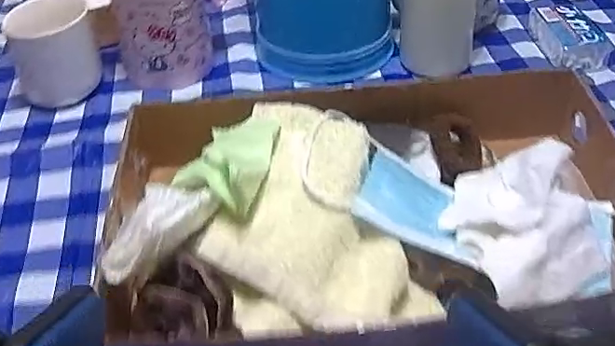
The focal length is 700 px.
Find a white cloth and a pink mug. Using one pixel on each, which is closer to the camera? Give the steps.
White cloth: at (529, 210), depth ≈ 41.0 cm
Pink mug: at (161, 3), depth ≈ 58.1 cm
Depths: 41.0 < 58.1
Closer to the camera: white cloth
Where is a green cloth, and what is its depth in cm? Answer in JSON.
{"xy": [235, 167], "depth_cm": 41.8}
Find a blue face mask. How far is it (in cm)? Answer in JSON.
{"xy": [403, 205], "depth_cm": 42.4}
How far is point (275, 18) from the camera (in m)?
0.613
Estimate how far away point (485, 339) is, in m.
0.113
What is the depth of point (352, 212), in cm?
39.9
